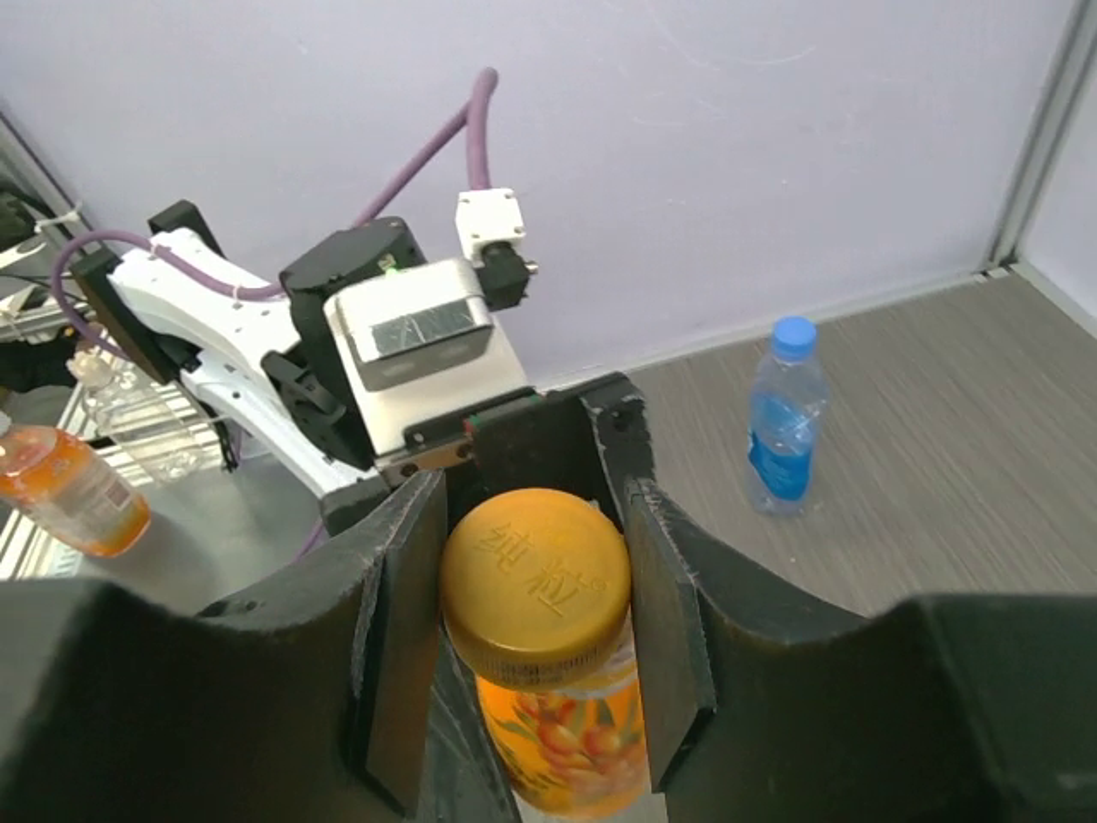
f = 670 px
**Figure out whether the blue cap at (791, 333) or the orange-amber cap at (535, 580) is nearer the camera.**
the orange-amber cap

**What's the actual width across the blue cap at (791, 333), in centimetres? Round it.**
3 cm

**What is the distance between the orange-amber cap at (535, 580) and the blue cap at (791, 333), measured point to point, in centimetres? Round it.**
43 cm

